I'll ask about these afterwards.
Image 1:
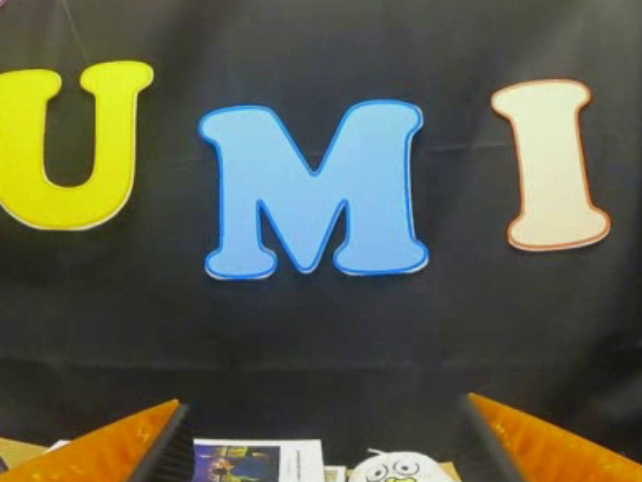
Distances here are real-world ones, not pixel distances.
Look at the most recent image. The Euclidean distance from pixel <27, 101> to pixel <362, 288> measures 74 cm.
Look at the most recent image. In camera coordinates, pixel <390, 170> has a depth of 86 cm.
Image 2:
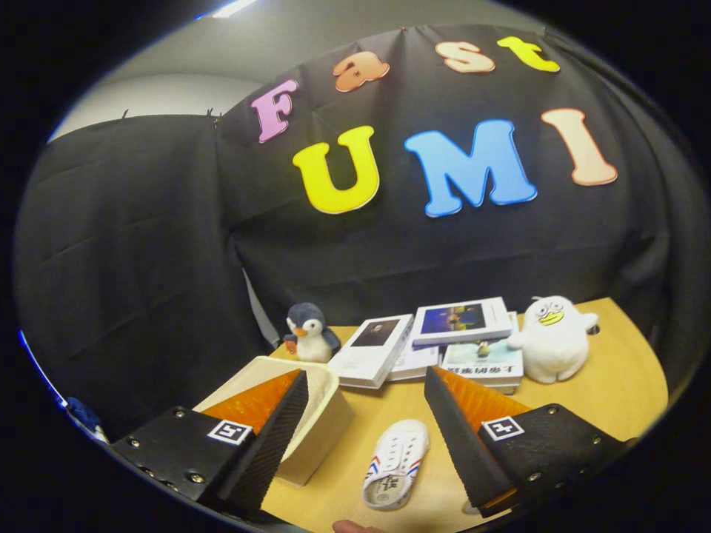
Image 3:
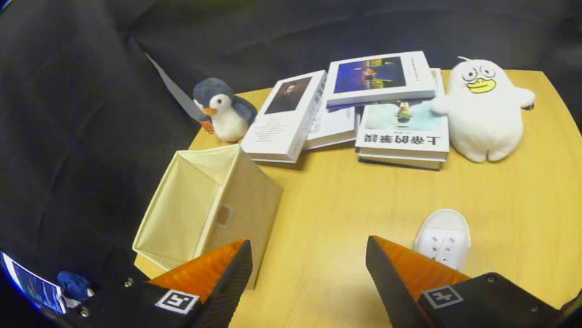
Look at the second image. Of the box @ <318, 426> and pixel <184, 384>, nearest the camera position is the box @ <318, 426>.
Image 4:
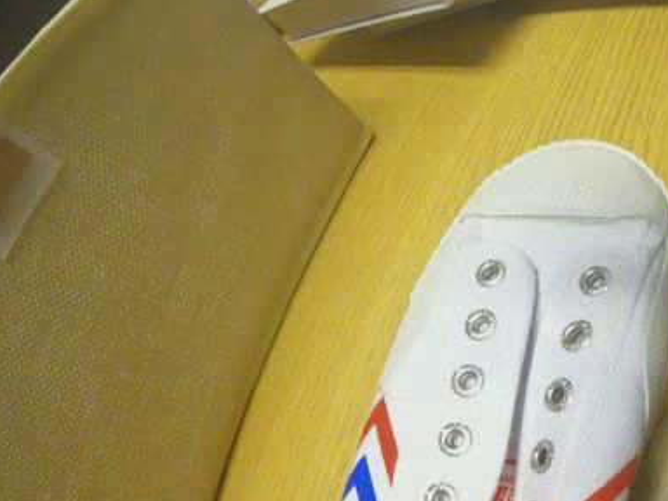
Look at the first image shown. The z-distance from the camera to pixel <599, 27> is 81 cm.
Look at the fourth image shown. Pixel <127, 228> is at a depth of 21 cm.
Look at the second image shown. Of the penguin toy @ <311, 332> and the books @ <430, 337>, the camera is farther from the penguin toy.
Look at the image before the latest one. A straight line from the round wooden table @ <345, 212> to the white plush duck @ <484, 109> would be 32 cm long.
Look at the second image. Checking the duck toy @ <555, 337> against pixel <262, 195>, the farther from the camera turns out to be pixel <262, 195>.
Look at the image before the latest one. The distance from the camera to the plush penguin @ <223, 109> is 59 cm.
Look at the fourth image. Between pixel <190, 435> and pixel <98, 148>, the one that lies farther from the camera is pixel <190, 435>.
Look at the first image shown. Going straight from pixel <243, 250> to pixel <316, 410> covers 34 cm.
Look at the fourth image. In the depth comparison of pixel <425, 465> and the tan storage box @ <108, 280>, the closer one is pixel <425, 465>.
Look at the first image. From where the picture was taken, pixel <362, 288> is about 89 cm away.
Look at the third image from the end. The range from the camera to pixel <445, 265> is 77 cm.
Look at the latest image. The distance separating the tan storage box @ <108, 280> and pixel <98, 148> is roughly 5 cm.
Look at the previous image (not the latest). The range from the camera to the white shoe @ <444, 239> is 27 cm.
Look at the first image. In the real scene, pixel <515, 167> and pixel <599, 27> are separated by 35 cm, point to point.
